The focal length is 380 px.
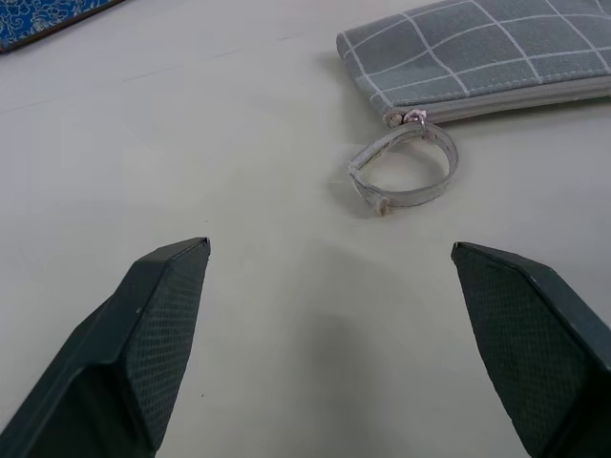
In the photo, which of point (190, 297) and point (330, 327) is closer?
point (190, 297)

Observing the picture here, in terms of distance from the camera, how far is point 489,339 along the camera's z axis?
0.082 meters

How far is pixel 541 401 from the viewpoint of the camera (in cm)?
6.4

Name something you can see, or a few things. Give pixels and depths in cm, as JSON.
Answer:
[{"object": "pouch", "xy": [476, 52], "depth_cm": 18.9}]

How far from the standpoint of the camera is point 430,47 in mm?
201

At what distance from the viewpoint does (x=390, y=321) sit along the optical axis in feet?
0.391

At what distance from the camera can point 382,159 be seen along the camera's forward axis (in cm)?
17.3

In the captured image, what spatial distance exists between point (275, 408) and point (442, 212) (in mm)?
97

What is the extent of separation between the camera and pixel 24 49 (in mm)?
349

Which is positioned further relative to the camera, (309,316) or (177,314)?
(309,316)

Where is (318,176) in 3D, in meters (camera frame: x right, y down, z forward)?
(0.007, -0.024, 0.171)

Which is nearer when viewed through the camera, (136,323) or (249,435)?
(136,323)

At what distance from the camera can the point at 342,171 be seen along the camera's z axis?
0.172 m

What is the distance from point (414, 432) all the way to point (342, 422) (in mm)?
19

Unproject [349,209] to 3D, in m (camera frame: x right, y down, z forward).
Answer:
(0.020, -0.009, 0.156)

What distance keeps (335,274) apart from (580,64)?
16.0cm

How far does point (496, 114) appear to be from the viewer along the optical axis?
181mm

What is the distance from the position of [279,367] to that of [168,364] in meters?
0.048
